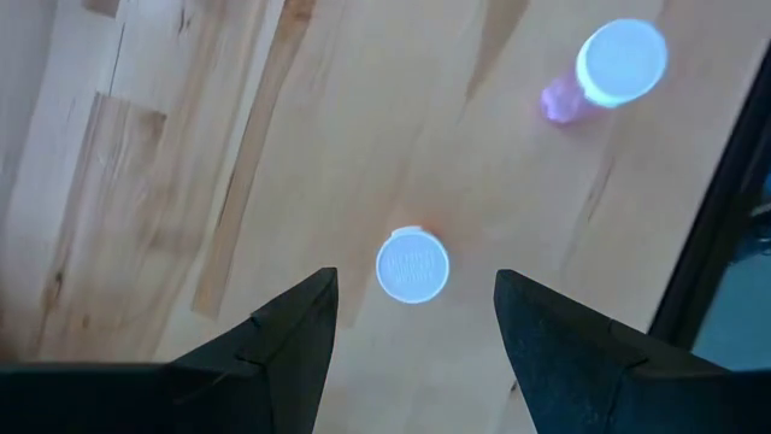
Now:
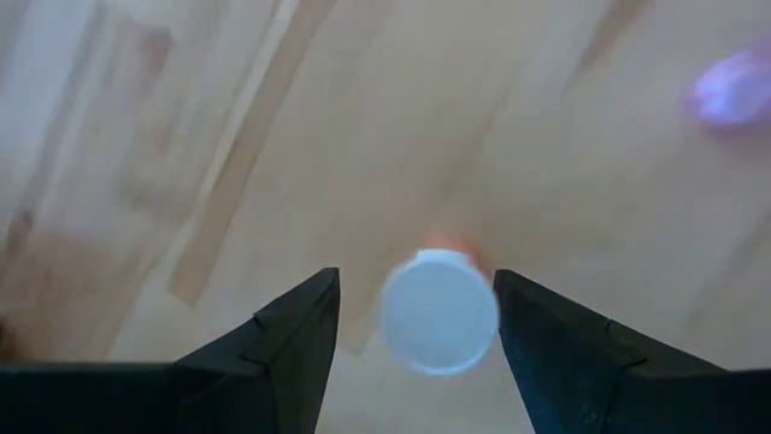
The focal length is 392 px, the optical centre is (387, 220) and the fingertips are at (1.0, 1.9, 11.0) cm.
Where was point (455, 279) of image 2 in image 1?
[421, 244]
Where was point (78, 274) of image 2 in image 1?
[112, 313]
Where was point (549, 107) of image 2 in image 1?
[454, 126]
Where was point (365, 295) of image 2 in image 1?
[357, 283]
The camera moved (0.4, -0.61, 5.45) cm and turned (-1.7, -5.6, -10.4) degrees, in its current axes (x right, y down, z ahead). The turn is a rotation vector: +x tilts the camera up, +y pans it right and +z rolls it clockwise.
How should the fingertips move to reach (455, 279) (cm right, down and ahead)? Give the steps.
Same point in image 1: (421, 244)
Lens distortion: small
Corrected for the turn = (421, 244) rotated by (1.7, 5.6, 10.4) degrees = (456, 242)
Parallax in y = 242 - 279 = -37 px
Pixels from centre = 242 - 220 = 22 px
Depth = (focal length × move down - pixels from centre × move ahead) / parallax = (392 × (-0.61) - 22 × 5.45) / (-37) = (-239.12 - 119.9) / (-37) = -359.02 / (-37) = 9.7 cm
Right of the camera = (x - centre x) × depth / focal length = (455 - 387) × 9.7 / 392 = 1.7 cm
Down from the camera = (y - centre y) × depth / focal length = (279 - 220) × 9.7 / 392 = 1.5 cm
From the fingertips = (right, down, depth) - fingertips = (1.7, 1.5, 9.7) - (1.0, 1.9, 11.0) = (0.7, -0.4, -1.3) cm
Would the fingertips close on that exact spot? yes
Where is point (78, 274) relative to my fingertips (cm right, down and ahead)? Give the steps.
Same point in image 1: (112, 313)
Lens distortion: small
Corrected for the turn = (112, 313) rotated by (1.7, 5.6, 10.4) degrees = (156, 251)
Parallax in x = 156 - 78 = 78 px
Pixels from centre = 156 - 387 = -231 px
Depth = (focal length × move right - pixels from centre × move ahead) / parallax = (392 × 0.4 - (-231) × 5.45) / 78 = (156.8 - (-1258.95)) / 78 = 1415.75 / 78 = 18.2 cm
Right of the camera ≈ -14.6 cm
Down from the camera ≈ 2.5 cm
From the fingertips = (right, down, depth) - fingertips = (-14.6, 2.5, 18.2) - (1.0, 1.9, 11.0) = (-15.6, 0.6, 7.2) cm
Would the fingertips close on that exact spot? no
